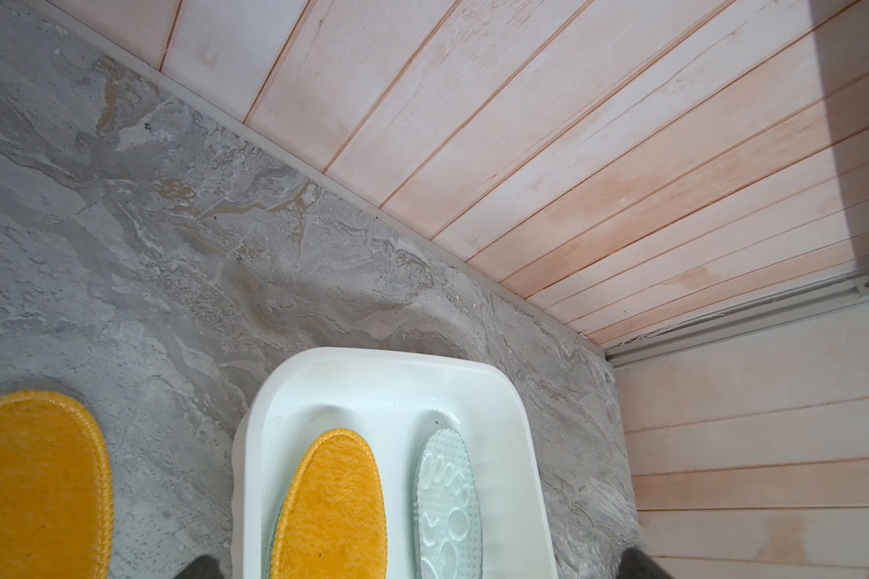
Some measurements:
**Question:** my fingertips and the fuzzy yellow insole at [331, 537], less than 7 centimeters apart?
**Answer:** no

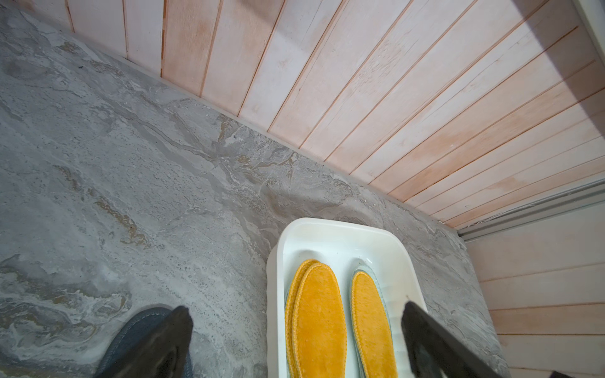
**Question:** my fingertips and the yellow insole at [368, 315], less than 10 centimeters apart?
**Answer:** no

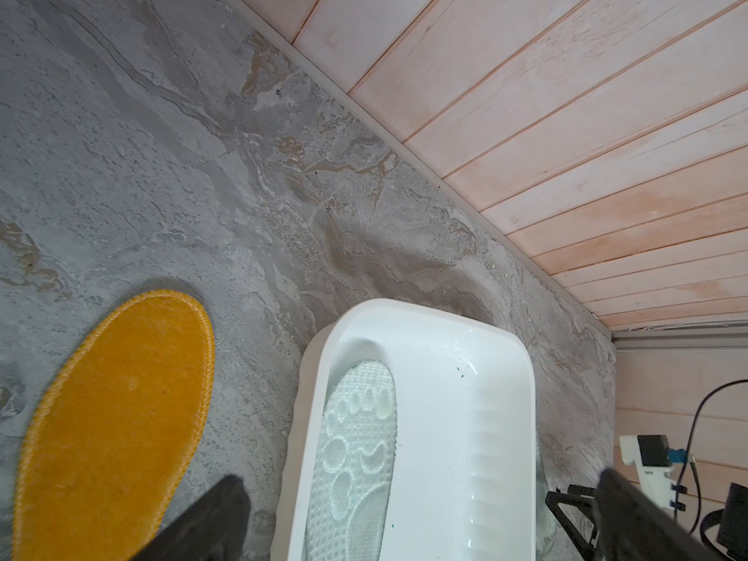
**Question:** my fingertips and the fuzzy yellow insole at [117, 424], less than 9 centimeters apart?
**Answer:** no

